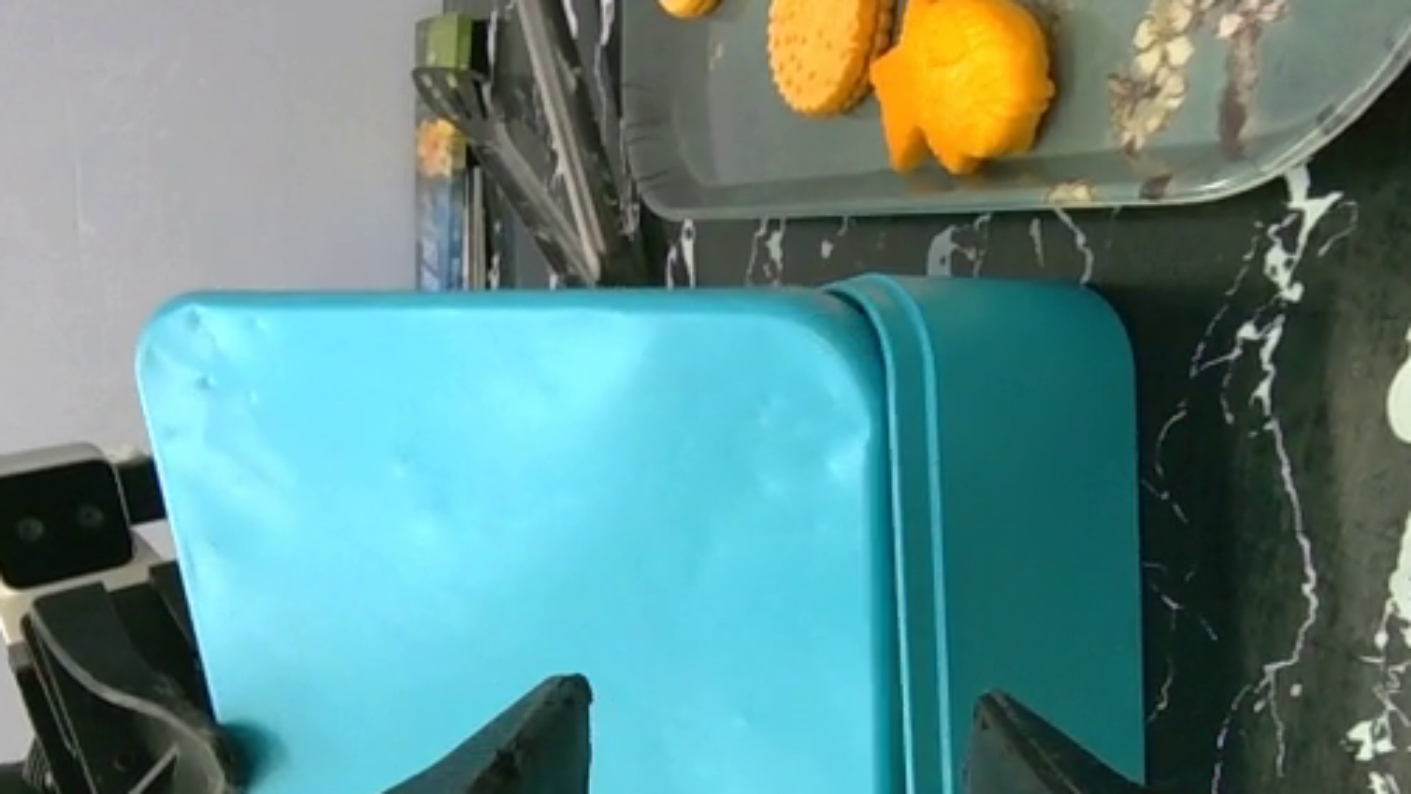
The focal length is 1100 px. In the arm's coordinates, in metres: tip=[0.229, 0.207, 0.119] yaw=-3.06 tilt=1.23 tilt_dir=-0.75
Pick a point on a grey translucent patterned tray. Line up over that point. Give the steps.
Grey translucent patterned tray: at (1232, 15)
Spot straight below the gripper: (1290, 636)
Offset right in the picture ≈ -0.009 m
Offset up in the picture ≈ 0.110 m
Picture right, in the arm's axes = (cos(yaw), sin(yaw)) = (cos(-3.06), sin(-3.06)) = (-0.997, -0.082)
Picture up, in the arm's axes = (-sin(yaw), cos(yaw)) = (0.082, -0.997)
Move = offset right · picture right + offset up · picture up = -0.009 · (-0.997, -0.082) + 0.110 · (0.082, -0.997) = (0.018, -0.109) m
Target = tip + move = (0.229, 0.207) + (0.018, -0.109) = (0.247, 0.098) m
Distance to move = √(0.018² + (-0.109)²) = 0.110 m
Lined up already (within 0.02 m)? 0.110 ≥ 0.02, so no
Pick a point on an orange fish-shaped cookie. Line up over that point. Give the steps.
Orange fish-shaped cookie: at (966, 88)
Spot straight below the gripper: (1290, 636)
Offset right in the picture ≈ -0.060 m
Offset up in the picture ≈ 0.109 m
Picture right, in the arm's axes = (cos(yaw), sin(yaw)) = (cos(-3.06), sin(-3.06)) = (-0.997, -0.082)
Picture up, in the arm's axes = (-sin(yaw), cos(yaw)) = (0.082, -0.997)
Move = offset right · picture right + offset up · picture up = -0.060 · (-0.997, -0.082) + 0.109 · (0.082, -0.997) = (0.069, -0.104) m
Target = tip + move = (0.229, 0.207) + (0.069, -0.104) = (0.298, 0.103) m
Distance to move = √(0.069² + (-0.104)²) = 0.125 m
Lined up already (within 0.02 m)? 0.125 ≥ 0.02, so no
